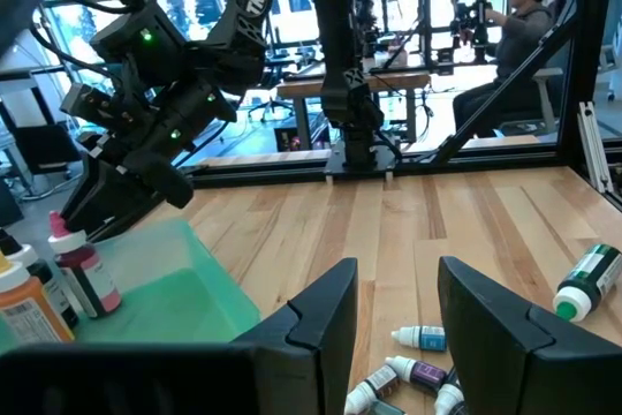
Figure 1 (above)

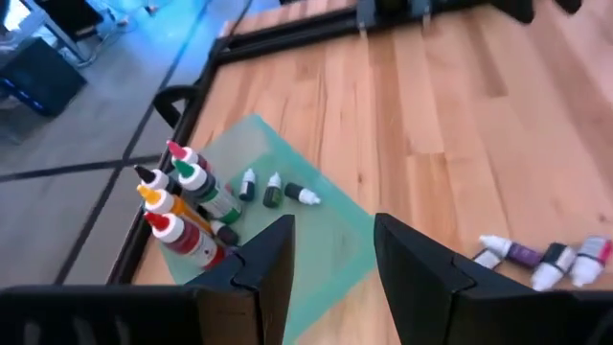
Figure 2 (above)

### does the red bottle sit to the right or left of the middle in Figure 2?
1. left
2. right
1

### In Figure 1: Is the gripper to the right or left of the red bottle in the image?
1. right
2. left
1

